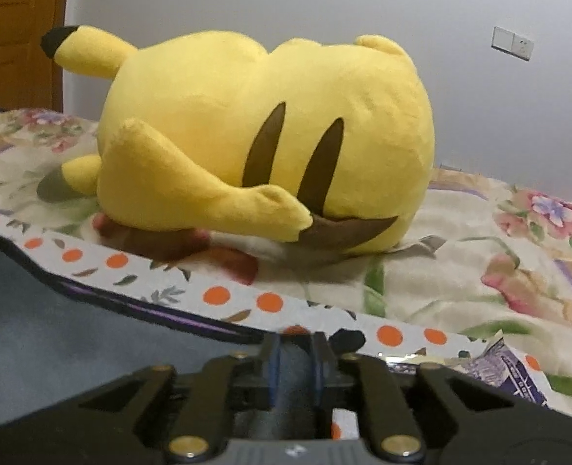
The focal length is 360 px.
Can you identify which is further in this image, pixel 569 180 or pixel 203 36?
pixel 569 180

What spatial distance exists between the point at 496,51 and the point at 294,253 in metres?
1.291

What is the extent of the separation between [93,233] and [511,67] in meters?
1.470

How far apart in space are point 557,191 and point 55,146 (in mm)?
1772

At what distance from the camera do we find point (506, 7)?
100.2cm

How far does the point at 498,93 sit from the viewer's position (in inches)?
45.97

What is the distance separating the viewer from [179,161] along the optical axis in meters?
0.281

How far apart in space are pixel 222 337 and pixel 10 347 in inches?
6.00

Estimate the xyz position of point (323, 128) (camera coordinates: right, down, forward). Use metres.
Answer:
(0.033, -0.095, 0.319)

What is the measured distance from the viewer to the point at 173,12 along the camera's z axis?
1.282 meters

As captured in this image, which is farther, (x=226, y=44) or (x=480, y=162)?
(x=480, y=162)

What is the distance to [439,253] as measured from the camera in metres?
0.421

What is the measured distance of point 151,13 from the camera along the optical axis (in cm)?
129.6

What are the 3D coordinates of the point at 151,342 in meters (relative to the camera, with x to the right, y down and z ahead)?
(-0.089, 0.071, 0.217)

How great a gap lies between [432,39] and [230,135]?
119.2cm

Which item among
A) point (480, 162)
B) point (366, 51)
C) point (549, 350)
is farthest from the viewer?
point (480, 162)

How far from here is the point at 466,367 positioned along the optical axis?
19.1 cm

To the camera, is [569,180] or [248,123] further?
[569,180]

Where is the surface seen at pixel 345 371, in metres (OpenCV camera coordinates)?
(0.016, 0.038, 0.094)

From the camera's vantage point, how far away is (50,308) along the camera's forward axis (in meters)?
0.222

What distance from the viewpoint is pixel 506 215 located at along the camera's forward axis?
552mm

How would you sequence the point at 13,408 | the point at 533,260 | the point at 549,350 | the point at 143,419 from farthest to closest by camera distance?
1. the point at 533,260
2. the point at 549,350
3. the point at 13,408
4. the point at 143,419

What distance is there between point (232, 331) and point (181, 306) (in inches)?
1.96
